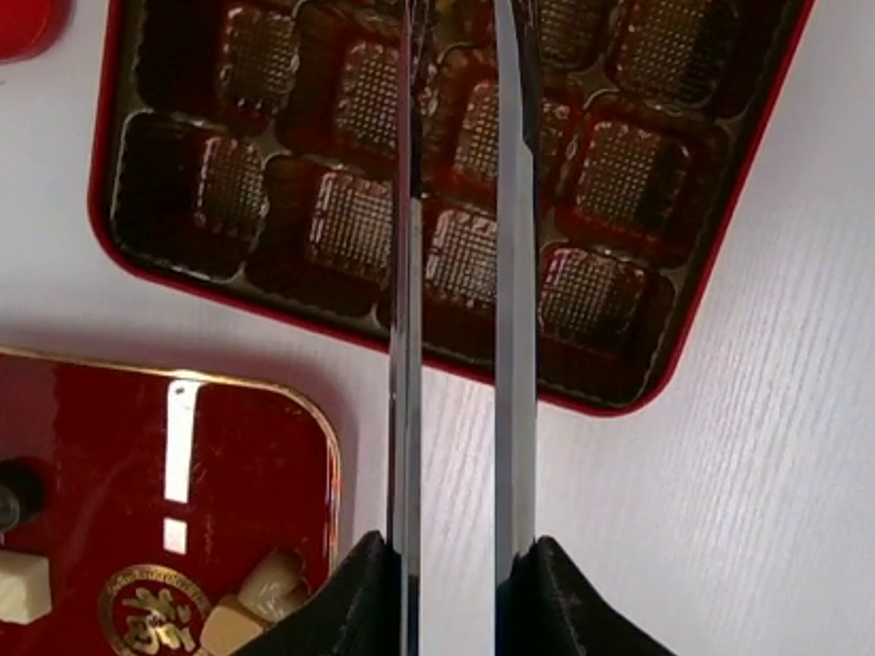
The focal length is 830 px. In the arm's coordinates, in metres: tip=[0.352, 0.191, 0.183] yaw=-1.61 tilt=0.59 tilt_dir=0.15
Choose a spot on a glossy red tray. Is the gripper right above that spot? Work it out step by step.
Glossy red tray: at (179, 474)
Going straight down, the gripper lands at: (524, 372)
Gap right in the picture ≈ -0.137 m
Gap up in the picture ≈ -0.046 m
Picture right, in the arm's axes = (cos(yaw), sin(yaw)) = (cos(-1.61), sin(-1.61)) = (-0.039, -0.999)
Picture up, in the arm's axes = (-sin(yaw), cos(yaw)) = (0.999, -0.039)
Move = gap right × picture right + gap up × picture up = -0.137 × (-0.039, -0.999) + (-0.046) × (0.999, -0.039) = (-0.041, 0.139) m
New position = tip + move = (0.352, 0.191) + (-0.041, 0.139) = (0.311, 0.330) m
Distance to move = √((-0.041)² + 0.139²) = 0.145 m
Lined up (within 0.02 m)? 0.145 ≥ 0.02, so no
